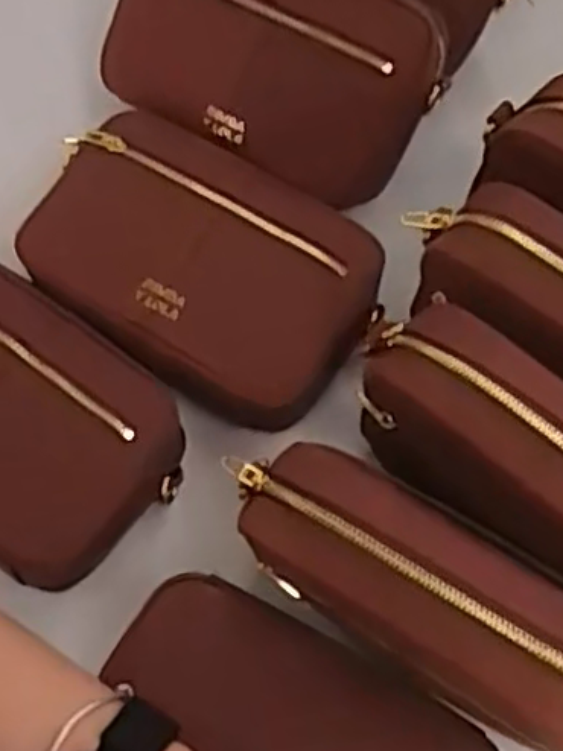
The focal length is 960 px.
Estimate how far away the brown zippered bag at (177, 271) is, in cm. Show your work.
Edge pixels: (57, 179), (349, 355)
Actual size ≈ 20.0 cm
Size in pixels = √((349 − 57)² + (355 − 179)²) = 341 px
Depth = focal length × actual size ÷ size in pixels = 960 × 20.0 ÷ 341 = 56.3 cm
